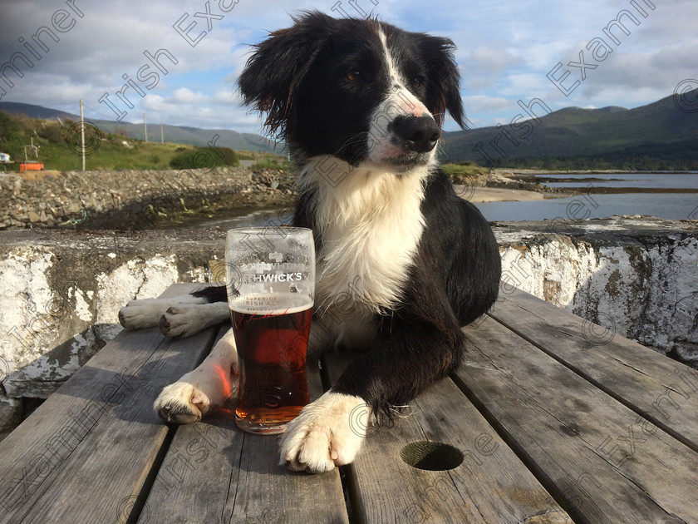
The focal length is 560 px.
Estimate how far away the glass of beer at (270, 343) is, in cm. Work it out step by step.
Endpoints: (269, 228), (269, 435)
Actual span ≈ 16.3 cm
Apparent span = 435 - 228 = 207 px
Distance = focal length · actual span / apparent span = 560 · 16.3 / 207 = 44.1 cm
